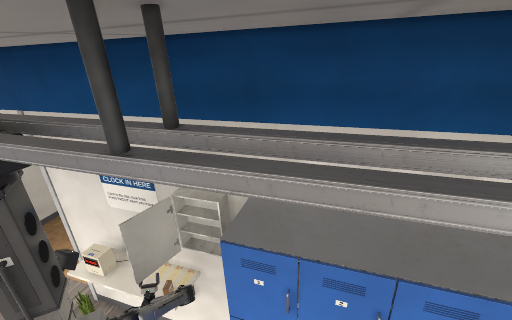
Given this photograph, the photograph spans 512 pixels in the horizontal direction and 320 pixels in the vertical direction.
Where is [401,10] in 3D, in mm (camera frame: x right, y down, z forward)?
(436, -448, 794)

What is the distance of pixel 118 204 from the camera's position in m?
2.22

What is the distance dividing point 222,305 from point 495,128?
7.362 ft

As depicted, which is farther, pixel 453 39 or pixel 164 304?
pixel 164 304

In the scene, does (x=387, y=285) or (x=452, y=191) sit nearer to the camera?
(x=452, y=191)

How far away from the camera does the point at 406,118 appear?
4.059ft

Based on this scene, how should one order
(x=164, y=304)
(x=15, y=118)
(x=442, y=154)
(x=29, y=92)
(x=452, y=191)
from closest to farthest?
(x=452, y=191), (x=442, y=154), (x=15, y=118), (x=164, y=304), (x=29, y=92)

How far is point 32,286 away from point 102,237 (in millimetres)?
1790

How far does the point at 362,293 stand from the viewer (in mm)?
1138

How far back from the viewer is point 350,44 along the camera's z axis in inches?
47.06

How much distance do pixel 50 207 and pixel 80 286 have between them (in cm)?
202.2

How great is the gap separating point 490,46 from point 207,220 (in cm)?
178.3

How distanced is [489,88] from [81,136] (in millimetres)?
1470

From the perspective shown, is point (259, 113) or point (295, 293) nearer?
point (295, 293)

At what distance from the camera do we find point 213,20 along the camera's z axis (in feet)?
2.62

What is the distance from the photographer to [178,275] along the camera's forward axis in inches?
85.54

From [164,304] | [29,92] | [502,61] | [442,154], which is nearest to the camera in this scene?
[442,154]

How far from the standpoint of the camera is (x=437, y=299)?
1.03m

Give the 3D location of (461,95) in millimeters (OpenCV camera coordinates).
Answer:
(878, -276, 1131)

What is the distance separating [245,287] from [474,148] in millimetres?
1272

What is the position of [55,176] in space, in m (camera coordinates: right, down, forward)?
(-1.801, 0.148, 2.377)

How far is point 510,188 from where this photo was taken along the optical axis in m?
0.27

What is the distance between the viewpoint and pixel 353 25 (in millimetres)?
1163
